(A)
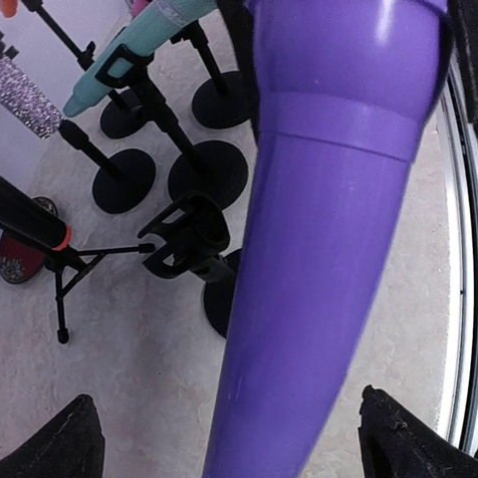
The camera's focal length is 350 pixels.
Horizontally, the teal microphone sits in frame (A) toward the left.
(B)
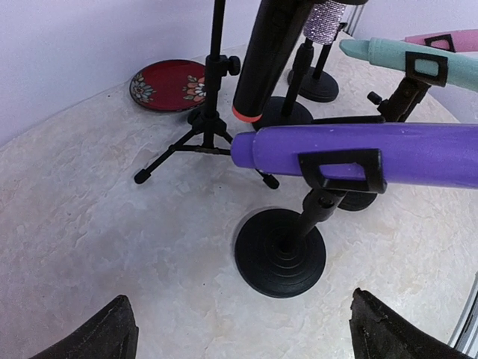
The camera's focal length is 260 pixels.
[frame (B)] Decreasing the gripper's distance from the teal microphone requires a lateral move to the right.
